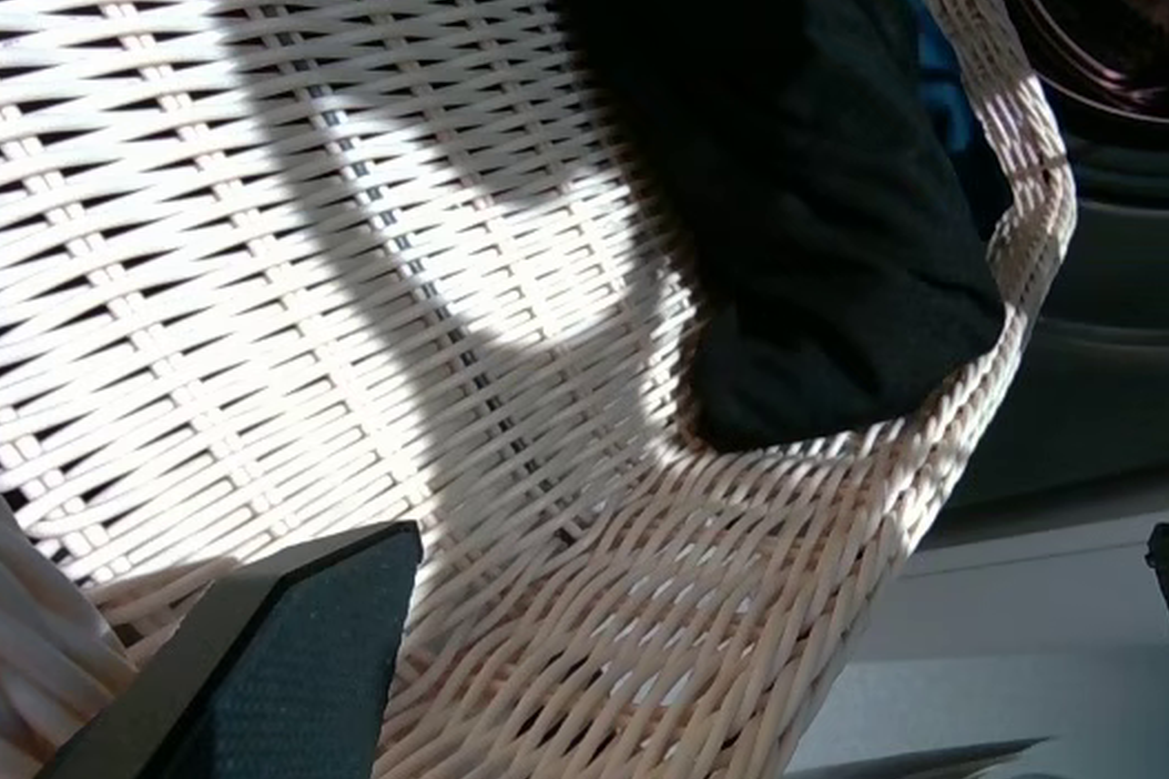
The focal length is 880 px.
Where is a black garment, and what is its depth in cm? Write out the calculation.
Pixel: (750, 49)
Opposite edges: (667, 189), (921, 109)
Size in pixels = sqrt((921 - 667)^2 + (189 - 109)^2) = 266 px
Real size: about 7.2 cm
Depth = focal length * real size / size in pixels = 880 * 7.2 / 266 = 23.8 cm
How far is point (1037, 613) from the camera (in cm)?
53.8
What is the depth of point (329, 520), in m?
0.172
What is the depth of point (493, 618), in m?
0.195
